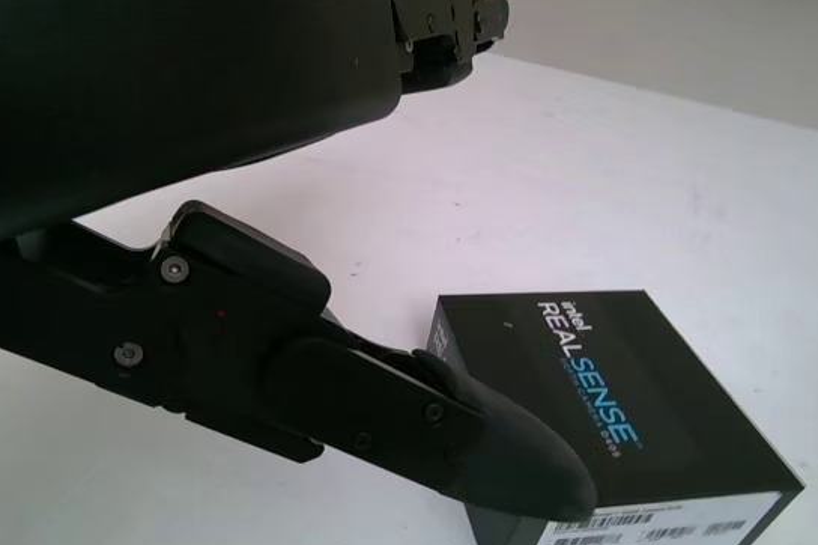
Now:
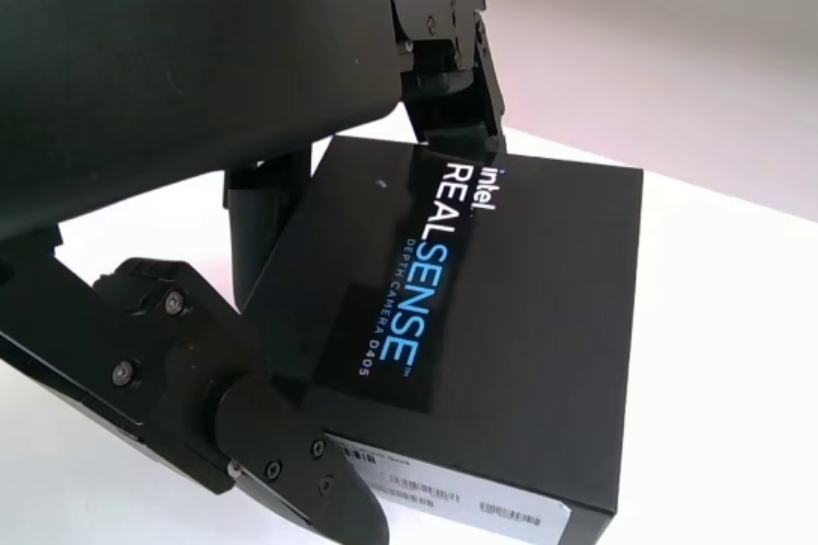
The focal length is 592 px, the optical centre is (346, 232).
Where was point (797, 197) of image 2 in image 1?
out of view
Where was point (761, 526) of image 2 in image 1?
out of view
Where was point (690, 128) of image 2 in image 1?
[813, 64]
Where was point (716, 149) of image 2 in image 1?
out of view
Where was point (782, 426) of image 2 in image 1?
out of view
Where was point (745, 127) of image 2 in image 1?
out of view
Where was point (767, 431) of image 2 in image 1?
out of view
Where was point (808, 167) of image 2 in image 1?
out of view
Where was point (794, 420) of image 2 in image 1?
out of view
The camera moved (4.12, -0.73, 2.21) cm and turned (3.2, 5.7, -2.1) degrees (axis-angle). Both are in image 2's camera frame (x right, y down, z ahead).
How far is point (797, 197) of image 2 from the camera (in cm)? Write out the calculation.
In image 1: out of view, so can't triangulate
Depth by eye ≈ 45.6 cm
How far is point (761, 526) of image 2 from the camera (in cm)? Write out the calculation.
In image 1: out of view, so can't triangulate
Depth by eye ≈ 23.7 cm
